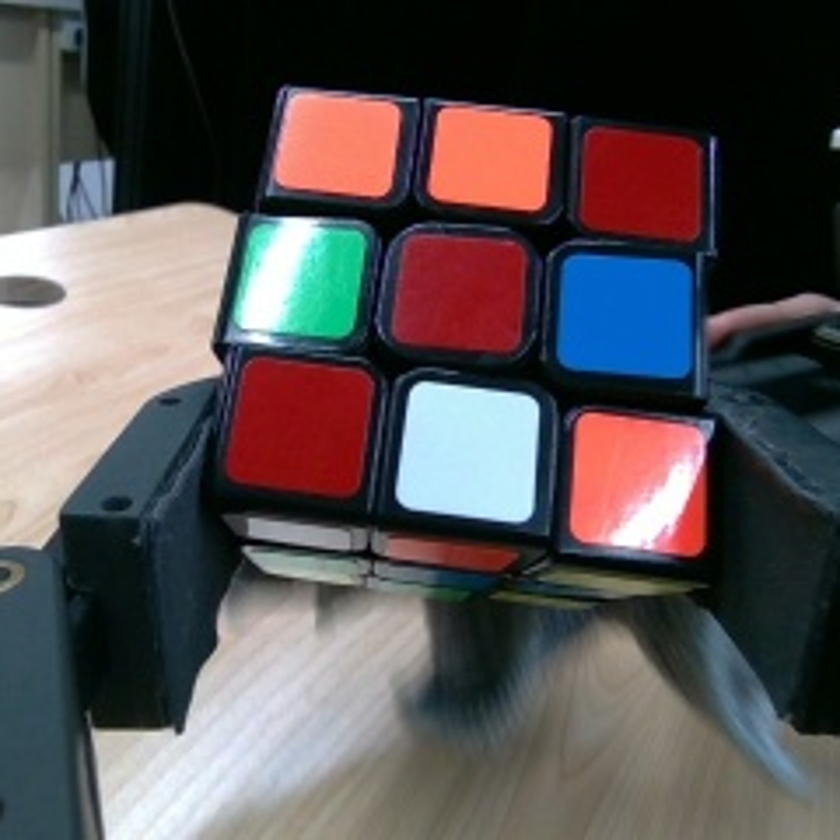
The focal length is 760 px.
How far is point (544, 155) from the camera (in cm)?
9.9
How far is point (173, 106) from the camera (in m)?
1.451
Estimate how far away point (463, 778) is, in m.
0.230
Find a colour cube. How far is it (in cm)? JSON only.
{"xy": [463, 428], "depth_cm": 8.9}
